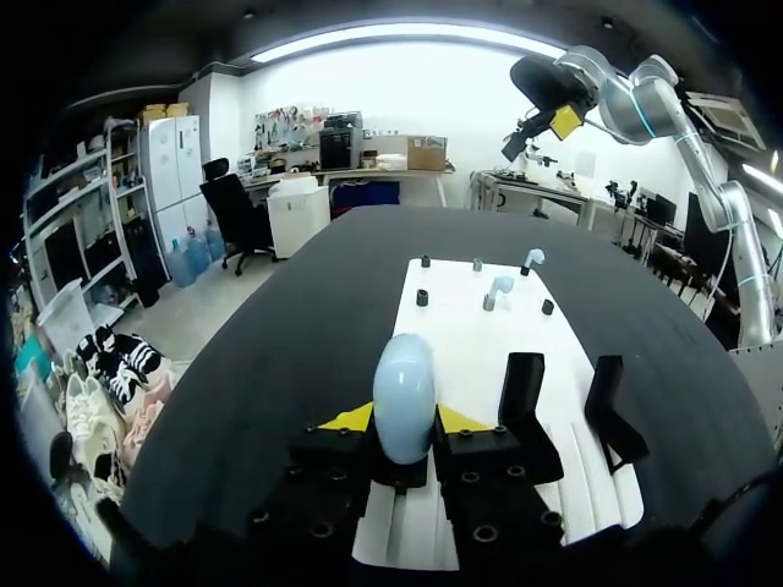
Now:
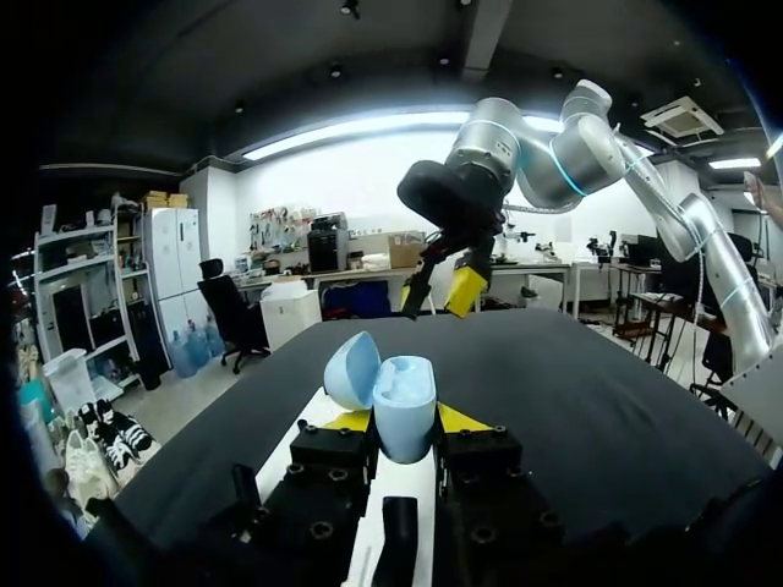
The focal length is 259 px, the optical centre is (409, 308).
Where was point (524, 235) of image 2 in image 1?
[546, 160]
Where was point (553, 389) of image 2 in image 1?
[624, 295]
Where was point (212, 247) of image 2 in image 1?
[213, 151]
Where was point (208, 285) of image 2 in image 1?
[211, 187]
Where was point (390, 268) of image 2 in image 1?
[407, 169]
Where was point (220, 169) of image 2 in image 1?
[225, 74]
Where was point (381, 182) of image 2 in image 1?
[407, 84]
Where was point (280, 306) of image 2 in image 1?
[289, 202]
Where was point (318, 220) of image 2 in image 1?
[332, 118]
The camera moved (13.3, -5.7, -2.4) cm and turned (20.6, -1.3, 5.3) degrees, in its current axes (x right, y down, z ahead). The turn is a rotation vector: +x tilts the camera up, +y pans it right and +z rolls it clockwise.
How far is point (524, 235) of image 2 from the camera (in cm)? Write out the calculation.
Match in image 1: (546, 160)
Lens distortion: too large to triangulate
Depth ≈ 247.6 cm
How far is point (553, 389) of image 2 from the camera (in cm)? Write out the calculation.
Match in image 1: (624, 295)
Lens distortion: too large to triangulate
Depth ≈ 29.4 cm
